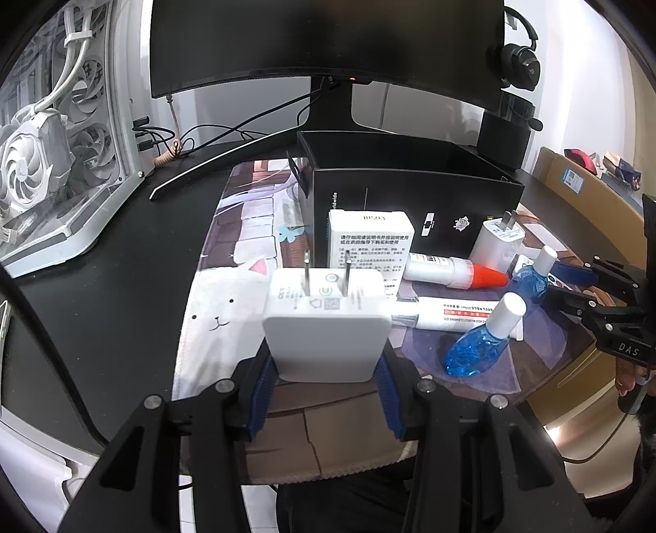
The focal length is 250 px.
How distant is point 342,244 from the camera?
0.119 meters

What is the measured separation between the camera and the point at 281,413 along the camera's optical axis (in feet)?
0.337

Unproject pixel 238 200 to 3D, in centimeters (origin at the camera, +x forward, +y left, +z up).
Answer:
(25.6, 9.7, 7.9)

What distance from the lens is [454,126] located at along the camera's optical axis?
58.7 centimetres

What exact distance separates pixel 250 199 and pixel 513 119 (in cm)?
60.0

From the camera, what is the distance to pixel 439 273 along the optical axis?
154mm

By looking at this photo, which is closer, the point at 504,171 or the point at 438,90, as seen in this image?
the point at 438,90

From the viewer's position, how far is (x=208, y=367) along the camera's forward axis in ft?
0.385

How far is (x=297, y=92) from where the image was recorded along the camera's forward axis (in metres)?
0.459

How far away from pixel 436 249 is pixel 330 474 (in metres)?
0.165

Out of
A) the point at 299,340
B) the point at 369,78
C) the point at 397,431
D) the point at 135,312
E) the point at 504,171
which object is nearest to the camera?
the point at 397,431

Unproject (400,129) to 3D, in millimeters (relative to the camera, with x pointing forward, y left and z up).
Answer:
(558, -192, 372)

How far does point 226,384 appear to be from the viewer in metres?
0.074

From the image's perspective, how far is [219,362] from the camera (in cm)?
12.0

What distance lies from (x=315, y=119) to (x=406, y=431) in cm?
53.6

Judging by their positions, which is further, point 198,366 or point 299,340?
point 198,366

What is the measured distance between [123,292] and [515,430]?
245mm

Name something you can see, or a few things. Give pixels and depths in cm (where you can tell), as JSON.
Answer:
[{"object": "small white carton", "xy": [369, 246], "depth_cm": 12.1}, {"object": "cardboard box", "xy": [574, 181]}, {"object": "open black box", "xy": [410, 197], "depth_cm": 14.5}, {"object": "white plug charger", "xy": [326, 328], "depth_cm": 8.4}, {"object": "orange-capped tube", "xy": [451, 269], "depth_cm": 15.4}, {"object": "white PC case", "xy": [45, 156]}]
